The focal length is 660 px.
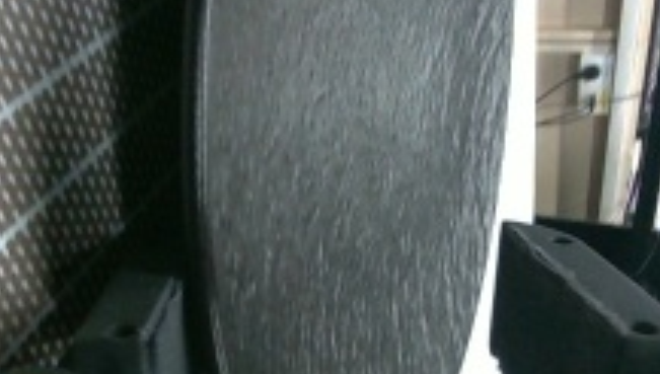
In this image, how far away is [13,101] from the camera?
0.08m

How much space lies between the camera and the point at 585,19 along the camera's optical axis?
5.362 feet

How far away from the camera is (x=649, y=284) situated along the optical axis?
1.55m

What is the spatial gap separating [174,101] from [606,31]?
175.3cm

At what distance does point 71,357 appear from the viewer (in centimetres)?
6.6

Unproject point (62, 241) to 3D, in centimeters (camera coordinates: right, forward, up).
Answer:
(-3.7, 9.0, -0.8)

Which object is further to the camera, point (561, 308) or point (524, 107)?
point (524, 107)

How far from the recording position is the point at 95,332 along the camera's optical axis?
0.216ft

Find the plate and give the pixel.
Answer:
(339, 168)

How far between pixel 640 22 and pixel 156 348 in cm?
175.0

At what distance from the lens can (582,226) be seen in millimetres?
1612

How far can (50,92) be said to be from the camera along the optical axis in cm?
8.5

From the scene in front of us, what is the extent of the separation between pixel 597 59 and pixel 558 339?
1802 millimetres

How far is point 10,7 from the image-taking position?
79mm

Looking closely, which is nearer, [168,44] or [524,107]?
[168,44]

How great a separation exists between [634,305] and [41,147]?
2.98 inches

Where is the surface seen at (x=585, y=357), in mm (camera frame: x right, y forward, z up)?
(30, 77, -20)
